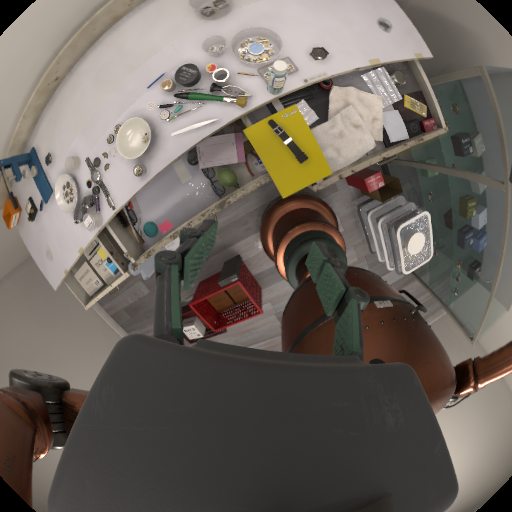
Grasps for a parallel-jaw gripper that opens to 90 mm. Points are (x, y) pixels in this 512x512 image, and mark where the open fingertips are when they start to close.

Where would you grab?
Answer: [[314, 44], [323, 63]]

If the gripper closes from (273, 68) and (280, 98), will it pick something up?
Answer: No

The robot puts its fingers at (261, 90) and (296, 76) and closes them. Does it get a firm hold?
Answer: Yes

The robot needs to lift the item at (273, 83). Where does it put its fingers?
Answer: [[261, 84], [294, 81]]

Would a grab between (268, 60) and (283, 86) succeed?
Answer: Yes

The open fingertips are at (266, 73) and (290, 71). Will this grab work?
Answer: Yes

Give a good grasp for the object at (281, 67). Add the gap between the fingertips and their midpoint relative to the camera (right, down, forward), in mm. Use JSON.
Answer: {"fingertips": [[266, 69], [290, 74]], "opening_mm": 45, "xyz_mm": [40, -331, 259]}

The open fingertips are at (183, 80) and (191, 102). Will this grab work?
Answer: No

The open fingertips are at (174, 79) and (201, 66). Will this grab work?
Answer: Yes

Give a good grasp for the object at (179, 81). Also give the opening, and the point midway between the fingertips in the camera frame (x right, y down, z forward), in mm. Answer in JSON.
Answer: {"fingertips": [[176, 87], [202, 67]], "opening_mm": 79, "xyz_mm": [-156, -421, 329]}

